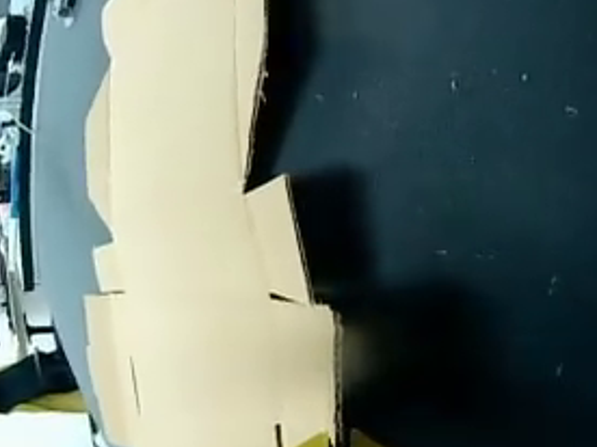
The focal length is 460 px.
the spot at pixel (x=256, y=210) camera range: 0.158 metres
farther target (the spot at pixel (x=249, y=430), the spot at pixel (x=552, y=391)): The spot at pixel (x=249, y=430)
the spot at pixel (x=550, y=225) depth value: 0.087 metres
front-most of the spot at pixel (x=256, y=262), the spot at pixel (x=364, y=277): The spot at pixel (x=364, y=277)
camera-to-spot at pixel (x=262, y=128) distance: 0.164 metres
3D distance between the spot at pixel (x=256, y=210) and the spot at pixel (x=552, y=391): 0.109 metres
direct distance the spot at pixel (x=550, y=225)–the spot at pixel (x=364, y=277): 0.057 metres
